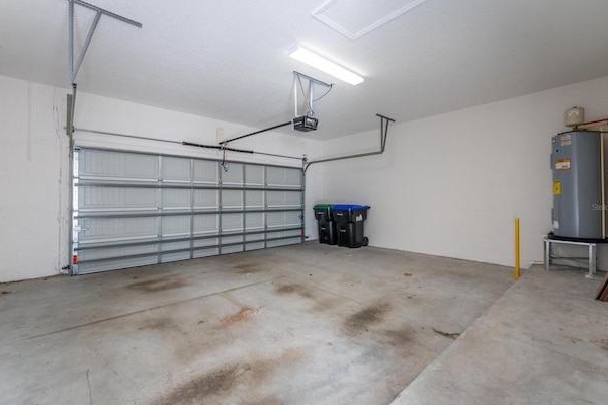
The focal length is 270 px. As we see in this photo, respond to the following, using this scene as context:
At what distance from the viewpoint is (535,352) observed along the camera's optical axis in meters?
1.82

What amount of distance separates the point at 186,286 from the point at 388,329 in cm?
281

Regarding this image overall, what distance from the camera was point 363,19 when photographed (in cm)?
265

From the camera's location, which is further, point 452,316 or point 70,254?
point 70,254

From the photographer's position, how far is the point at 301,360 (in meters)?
2.02

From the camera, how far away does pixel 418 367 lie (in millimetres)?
1926

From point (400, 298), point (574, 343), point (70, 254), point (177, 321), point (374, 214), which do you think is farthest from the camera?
point (374, 214)

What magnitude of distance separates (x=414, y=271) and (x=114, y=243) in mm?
5222

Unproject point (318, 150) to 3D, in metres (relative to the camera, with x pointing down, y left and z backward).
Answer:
(-1.59, -0.44, -8.18)

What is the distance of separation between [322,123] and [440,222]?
3410mm

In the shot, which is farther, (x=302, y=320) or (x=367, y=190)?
(x=367, y=190)

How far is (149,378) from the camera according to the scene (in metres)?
1.83

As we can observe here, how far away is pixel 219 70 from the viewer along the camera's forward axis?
377 centimetres

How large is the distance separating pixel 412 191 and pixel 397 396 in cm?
512

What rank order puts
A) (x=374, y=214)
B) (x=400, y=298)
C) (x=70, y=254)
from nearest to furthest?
(x=400, y=298) < (x=70, y=254) < (x=374, y=214)

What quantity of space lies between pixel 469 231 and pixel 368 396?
456 centimetres

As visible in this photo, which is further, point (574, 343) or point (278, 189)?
point (278, 189)

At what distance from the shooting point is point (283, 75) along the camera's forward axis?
388 centimetres

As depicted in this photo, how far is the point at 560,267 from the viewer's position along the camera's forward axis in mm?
3906

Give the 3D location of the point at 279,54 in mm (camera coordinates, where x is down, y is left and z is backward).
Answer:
(-1815, 297, -3302)

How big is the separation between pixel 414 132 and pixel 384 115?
2.71 ft

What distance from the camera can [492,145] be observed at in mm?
4912

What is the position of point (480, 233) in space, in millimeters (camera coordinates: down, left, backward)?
(589, -3336, -5035)
